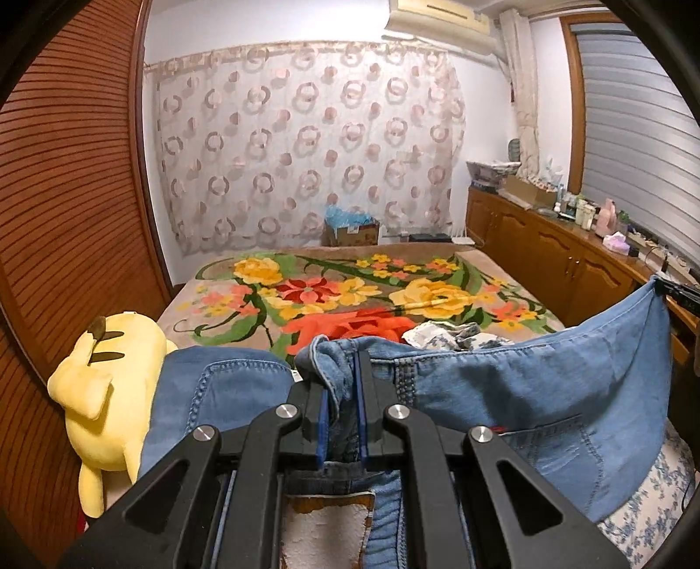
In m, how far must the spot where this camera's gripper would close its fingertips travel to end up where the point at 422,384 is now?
0.043

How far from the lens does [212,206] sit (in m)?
1.592

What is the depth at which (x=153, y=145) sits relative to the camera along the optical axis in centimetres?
127.7

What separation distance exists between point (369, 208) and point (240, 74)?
1295mm

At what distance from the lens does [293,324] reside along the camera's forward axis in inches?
29.98

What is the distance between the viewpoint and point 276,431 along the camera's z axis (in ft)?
0.224

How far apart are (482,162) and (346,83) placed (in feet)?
3.730

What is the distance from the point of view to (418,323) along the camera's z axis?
0.772 metres

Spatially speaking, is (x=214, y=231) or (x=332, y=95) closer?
(x=332, y=95)

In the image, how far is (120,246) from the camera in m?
0.621

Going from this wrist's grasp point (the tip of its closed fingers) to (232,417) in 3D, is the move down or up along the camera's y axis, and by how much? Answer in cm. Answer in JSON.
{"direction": "down", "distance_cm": 6.5}

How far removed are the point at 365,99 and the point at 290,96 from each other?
0.481m

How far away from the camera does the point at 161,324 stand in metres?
0.715

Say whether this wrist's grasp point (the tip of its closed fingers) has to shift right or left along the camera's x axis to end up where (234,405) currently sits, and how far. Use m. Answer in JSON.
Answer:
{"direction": "left", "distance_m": 0.089}

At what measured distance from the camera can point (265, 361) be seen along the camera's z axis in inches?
9.40

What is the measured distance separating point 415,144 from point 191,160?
4.935 feet

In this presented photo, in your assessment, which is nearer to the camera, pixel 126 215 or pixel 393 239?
pixel 126 215

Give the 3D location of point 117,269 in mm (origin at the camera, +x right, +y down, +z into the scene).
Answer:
(-680, -78, 610)

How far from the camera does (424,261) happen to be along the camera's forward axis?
3.823ft

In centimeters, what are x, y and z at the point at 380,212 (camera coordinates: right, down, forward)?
(26.4, -57.4, 182.4)

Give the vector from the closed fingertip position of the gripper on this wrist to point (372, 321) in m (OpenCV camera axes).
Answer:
(0.088, 0.042, 0.651)

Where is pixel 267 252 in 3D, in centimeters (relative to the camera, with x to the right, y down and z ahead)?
(-34.3, -19.7, 120.6)

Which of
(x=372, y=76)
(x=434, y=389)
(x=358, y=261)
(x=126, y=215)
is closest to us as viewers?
(x=434, y=389)

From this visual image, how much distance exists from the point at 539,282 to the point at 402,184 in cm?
110.9

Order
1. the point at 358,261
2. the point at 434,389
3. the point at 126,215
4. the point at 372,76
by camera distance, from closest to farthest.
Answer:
the point at 434,389
the point at 126,215
the point at 358,261
the point at 372,76

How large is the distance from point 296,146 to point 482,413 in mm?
1751

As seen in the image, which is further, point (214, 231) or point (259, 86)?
point (214, 231)
